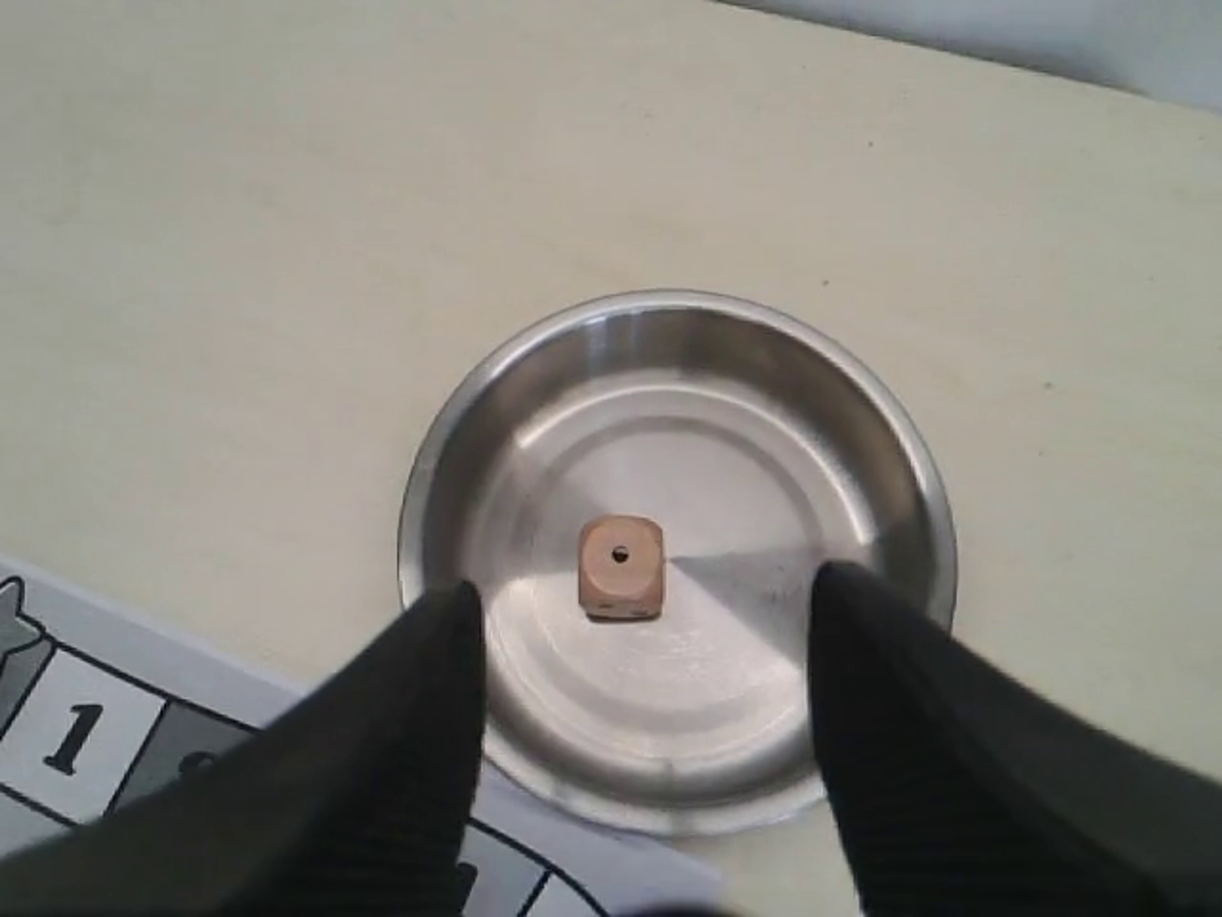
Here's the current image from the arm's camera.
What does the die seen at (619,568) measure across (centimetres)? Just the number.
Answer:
2.7
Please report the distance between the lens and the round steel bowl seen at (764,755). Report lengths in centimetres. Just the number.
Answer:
31.2
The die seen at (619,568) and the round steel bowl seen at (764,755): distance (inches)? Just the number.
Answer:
3.1
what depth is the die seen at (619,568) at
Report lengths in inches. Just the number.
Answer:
12.1
